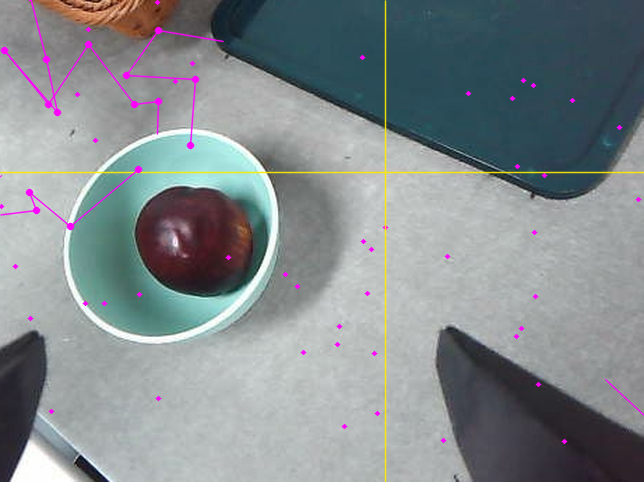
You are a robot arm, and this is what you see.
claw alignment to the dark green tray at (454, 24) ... right by 13.2 centimeters, up by 3.1 centimeters
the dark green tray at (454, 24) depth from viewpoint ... 39.1 centimeters
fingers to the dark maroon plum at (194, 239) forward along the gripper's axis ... 18.9 centimeters
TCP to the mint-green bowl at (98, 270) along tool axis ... 20.7 centimeters
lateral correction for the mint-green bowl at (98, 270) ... left by 8.0 centimeters
